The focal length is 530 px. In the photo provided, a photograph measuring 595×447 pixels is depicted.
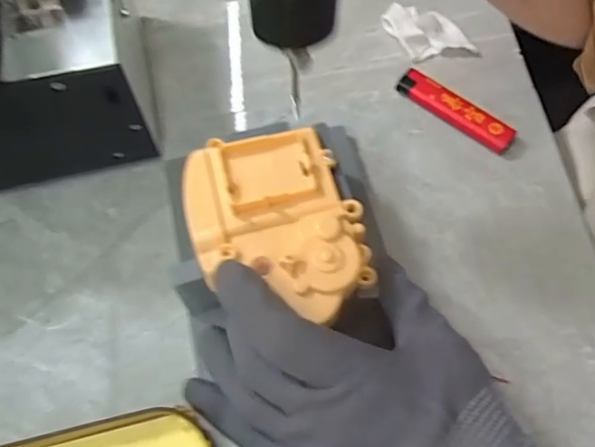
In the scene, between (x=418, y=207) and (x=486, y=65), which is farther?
(x=486, y=65)

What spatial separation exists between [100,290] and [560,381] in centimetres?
24.0

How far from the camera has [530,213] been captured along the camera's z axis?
30.1 cm

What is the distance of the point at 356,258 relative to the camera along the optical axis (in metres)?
0.22

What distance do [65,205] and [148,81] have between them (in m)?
0.10

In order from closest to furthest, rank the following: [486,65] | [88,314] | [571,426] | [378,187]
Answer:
[571,426] → [88,314] → [378,187] → [486,65]

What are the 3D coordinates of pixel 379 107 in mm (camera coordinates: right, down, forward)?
(52, -74, 337)

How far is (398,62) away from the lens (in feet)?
1.16

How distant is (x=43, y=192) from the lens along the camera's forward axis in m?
0.31

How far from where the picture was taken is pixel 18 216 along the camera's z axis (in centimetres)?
30.6

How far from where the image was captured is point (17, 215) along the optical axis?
306 mm

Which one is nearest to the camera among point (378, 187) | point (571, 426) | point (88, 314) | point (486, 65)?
point (571, 426)

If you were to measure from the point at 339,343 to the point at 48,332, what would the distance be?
160 millimetres

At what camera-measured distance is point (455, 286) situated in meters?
0.28

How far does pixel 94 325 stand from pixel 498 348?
0.684 ft

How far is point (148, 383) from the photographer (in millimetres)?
263

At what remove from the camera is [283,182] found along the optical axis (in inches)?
9.72

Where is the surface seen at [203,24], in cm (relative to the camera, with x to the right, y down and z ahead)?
(-6.5, -13.8, 37.2)

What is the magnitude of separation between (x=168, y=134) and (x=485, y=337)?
0.713 ft

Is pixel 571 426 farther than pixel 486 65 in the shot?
No

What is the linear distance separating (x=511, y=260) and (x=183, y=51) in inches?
9.82

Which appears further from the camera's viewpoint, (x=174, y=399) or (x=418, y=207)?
(x=418, y=207)

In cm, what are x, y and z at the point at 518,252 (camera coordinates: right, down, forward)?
(12.3, 1.6, 29.0)
